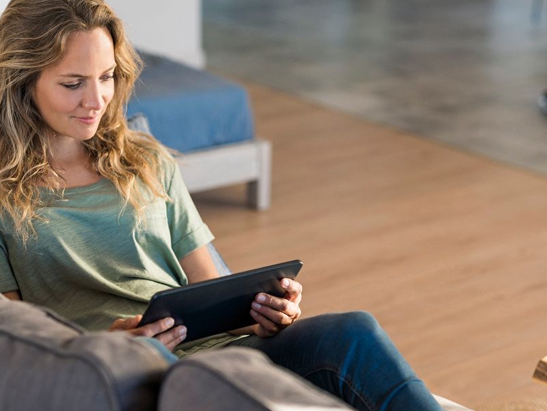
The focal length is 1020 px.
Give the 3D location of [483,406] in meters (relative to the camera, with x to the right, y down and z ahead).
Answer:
(0.54, 0.51, 2.58)

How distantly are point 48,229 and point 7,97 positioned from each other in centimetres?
24

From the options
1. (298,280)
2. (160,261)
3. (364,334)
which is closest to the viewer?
(364,334)

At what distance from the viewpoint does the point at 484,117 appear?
527cm

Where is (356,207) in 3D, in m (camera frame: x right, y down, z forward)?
(0.33, 0.01, 4.01)

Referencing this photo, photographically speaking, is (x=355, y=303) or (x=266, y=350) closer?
(x=266, y=350)

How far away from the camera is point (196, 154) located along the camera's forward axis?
3705mm

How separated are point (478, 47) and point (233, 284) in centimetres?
569

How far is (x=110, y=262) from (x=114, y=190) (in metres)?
0.13

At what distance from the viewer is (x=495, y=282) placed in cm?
334

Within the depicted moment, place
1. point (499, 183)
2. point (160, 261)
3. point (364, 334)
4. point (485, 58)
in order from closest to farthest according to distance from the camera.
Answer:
point (364, 334) → point (160, 261) → point (499, 183) → point (485, 58)

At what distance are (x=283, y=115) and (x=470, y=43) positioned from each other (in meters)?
2.35

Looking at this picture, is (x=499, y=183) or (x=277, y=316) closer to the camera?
(x=277, y=316)

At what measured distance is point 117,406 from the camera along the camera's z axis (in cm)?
100

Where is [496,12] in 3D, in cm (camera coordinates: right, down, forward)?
(183, -159, 829)

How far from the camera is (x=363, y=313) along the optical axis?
1.57 m

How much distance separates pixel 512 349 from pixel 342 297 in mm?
572

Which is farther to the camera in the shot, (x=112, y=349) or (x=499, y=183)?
(x=499, y=183)

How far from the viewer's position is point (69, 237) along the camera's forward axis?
1783 millimetres

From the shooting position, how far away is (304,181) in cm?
429

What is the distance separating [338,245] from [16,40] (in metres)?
2.07

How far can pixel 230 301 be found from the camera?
166 centimetres

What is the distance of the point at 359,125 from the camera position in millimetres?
5115
